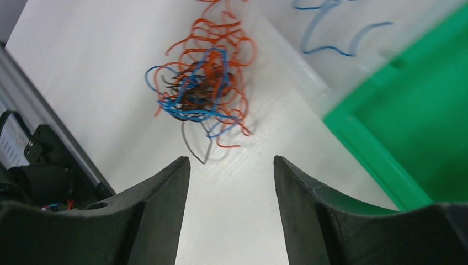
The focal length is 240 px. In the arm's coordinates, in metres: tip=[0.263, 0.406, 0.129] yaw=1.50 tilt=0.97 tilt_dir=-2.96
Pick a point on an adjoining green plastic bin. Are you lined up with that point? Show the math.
Adjoining green plastic bin: at (398, 121)
Where the gripper would land if it went straight down: (267, 153)
Gap right in the picture: about 0.120 m
Gap up in the picture: about 0.030 m
Picture right, in the arm's axes = (cos(yaw), sin(yaw)) = (cos(1.50), sin(1.50)) = (0.071, 0.997)
Picture up, in the arm's axes = (-sin(yaw), cos(yaw)) = (-0.997, 0.071)
Move = gap right * picture right + gap up * picture up = 0.120 * (0.071, 0.997) + 0.030 * (-0.997, 0.071) = (-0.021, 0.122) m
New position = tip + move = (0.263, 0.406) + (-0.021, 0.122) = (0.242, 0.528) m
Distance to move = sqrt((-0.021)^2 + 0.122^2) = 0.124 m
Lined up (within 0.02 m)? 0.124 >= 0.02, so no
